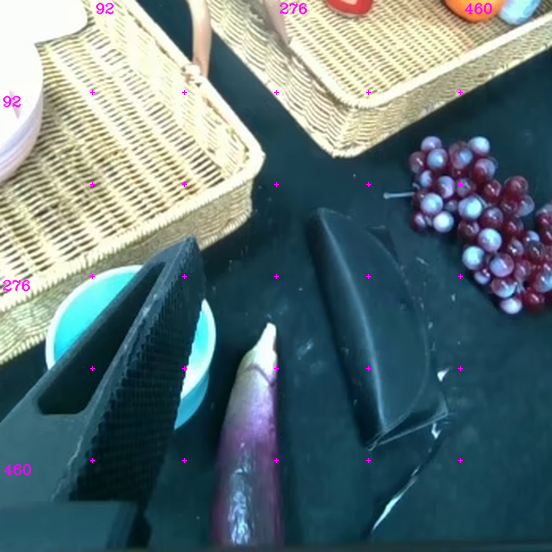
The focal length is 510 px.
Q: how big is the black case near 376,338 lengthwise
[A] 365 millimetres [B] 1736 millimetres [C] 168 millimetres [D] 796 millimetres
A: C
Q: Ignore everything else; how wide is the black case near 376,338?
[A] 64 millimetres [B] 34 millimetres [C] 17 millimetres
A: A
